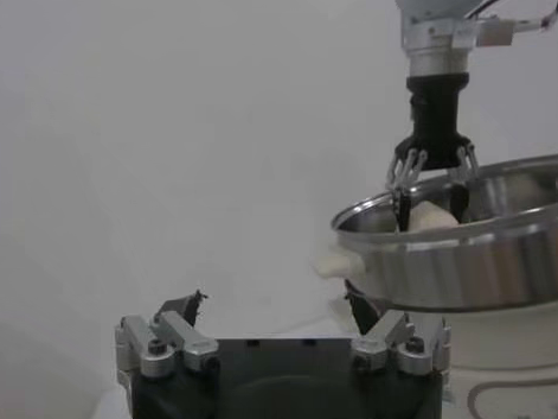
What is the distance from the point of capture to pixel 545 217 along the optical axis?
0.29 meters

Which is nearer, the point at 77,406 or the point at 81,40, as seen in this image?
the point at 81,40

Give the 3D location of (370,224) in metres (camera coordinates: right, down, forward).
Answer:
(0.117, 0.020, 0.511)

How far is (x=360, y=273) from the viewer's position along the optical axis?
36.9 centimetres

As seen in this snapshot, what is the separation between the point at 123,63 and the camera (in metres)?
0.61

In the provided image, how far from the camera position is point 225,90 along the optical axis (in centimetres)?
65.4

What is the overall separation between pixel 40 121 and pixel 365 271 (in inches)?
21.80

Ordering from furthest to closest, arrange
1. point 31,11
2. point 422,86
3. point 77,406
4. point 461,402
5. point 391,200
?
point 77,406
point 31,11
point 391,200
point 422,86
point 461,402

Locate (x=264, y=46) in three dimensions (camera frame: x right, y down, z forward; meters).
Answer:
(-0.025, -0.274, 0.658)

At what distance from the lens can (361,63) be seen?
0.69m

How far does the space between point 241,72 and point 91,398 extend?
0.63m

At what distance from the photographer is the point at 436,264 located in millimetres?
313

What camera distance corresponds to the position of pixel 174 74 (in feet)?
2.08

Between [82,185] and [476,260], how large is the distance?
57.9 centimetres

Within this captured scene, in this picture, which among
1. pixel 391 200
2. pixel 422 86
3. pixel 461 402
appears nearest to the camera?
pixel 461 402

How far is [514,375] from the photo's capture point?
30.9 cm

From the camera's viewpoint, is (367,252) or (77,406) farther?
(77,406)

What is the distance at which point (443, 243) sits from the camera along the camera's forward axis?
0.31 m

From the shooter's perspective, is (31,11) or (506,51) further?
(506,51)

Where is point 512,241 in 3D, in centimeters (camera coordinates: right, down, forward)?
(16.9, 2.3, 29.3)

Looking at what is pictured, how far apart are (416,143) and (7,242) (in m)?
0.64

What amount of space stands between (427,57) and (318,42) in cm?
30.1

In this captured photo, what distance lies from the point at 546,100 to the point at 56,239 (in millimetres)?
920
